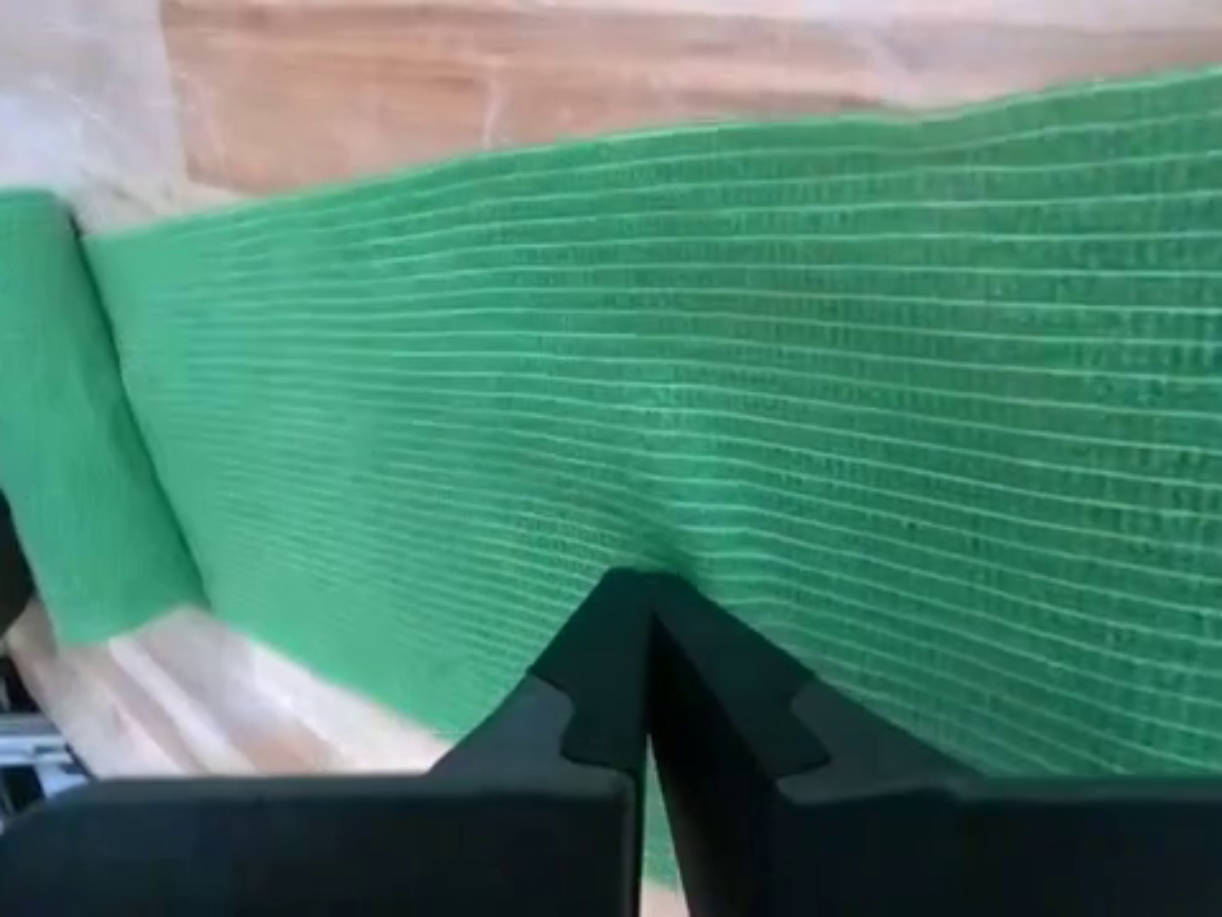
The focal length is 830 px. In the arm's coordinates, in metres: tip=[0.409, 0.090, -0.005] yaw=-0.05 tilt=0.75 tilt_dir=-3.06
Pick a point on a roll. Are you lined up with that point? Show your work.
Roll: pixel (34, 411)
Where the gripper would land if it went straight down: (657, 597)
Gap right in the image ≈ -0.160 m
Gap up in the image ≈ -0.009 m, after correcting for the viewing angle (in raw pixels, the point is above the landing spot)
Image right, in the arm's axes = (cos(yaw), sin(yaw)) = (cos(-0.05), sin(-0.05)) = (0.999, -0.050)
Image up, in the arm's axes = (-sin(yaw), cos(yaw)) = (0.050, 0.999)
Move = gap right · image right + gap up · image up = -0.160 · (0.999, -0.050) + (-0.009) · (0.050, 0.999) = (-0.160, -0.001) m
Goal = tip + move = (0.409, 0.090) + (-0.160, -0.001) = (0.249, 0.089) m
Distance to move = √((-0.160)² + (-0.001)²) = 0.160 m
Lined up (within 0.02 m)? 0.160 ≥ 0.02, so no
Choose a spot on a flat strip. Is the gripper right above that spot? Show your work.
Flat strip: pixel (759, 383)
Where the gripper would land if it went straight down: (657, 597)
Gap right in the image ≈ 0.011 m
Gap up in the image ≈ 0.033 m
Image right, in the arm's axes = (cos(yaw), sin(yaw)) = (cos(-0.05), sin(-0.05)) = (0.999, -0.050)
Image up, in the arm's axes = (-sin(yaw), cos(yaw)) = (0.050, 0.999)
Move = gap right · image right + gap up · image up = 0.011 · (0.999, -0.050) + 0.033 · (0.050, 0.999) = (0.013, 0.032) m
Goal = tip + move = (0.409, 0.090) + (0.013, 0.032) = (0.422, 0.122) m
Distance to move = √(0.013² + 0.032²) = 0.035 m
Lined up (within 0.02 m)? 0.035 ≥ 0.02, so no
